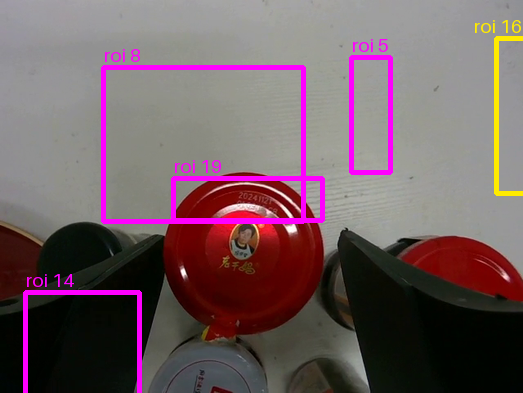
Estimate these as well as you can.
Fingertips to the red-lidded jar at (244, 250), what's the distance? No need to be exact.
1 inch
